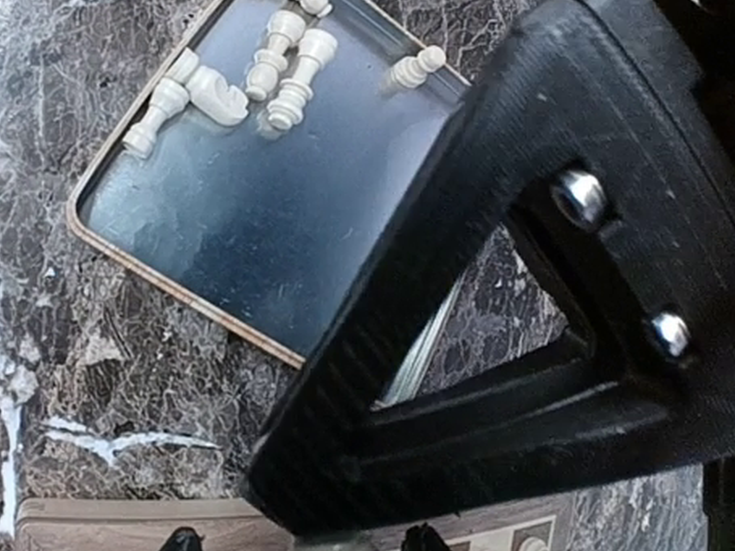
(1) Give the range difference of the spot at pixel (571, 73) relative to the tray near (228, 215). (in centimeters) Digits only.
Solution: -16.9
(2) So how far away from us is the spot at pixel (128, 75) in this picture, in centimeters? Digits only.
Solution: 20.5
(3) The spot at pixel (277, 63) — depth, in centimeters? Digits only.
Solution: 22.6
